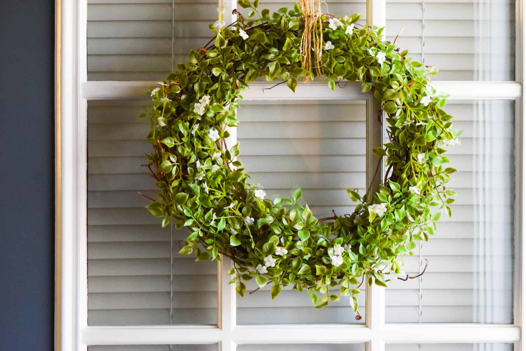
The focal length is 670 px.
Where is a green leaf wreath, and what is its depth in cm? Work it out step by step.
Position in the image: (291, 222)
Endpoints: (149, 110), (448, 204)
Size in pixels = sqrt((448 - 149)^2 + (204 - 110)^2) = 313 px
Actual size ≈ 37.8 cm
Depth = focal length * actual size / size in pixels = 670 * 37.8 / 313 = 80.9 cm
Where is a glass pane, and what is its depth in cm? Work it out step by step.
Position in the image: (135, 233)
Endpoints: (97, 102), (161, 323)
Size in pixels = sqrt((161 - 97)^2 + (323 - 102)^2) = 230 px
Actual size ≈ 30.1 cm
Depth = focal length * actual size / size in pixels = 670 * 30.1 / 230 = 87.7 cm
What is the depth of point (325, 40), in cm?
82.1
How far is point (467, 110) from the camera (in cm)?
88.8
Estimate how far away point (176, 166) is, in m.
0.804
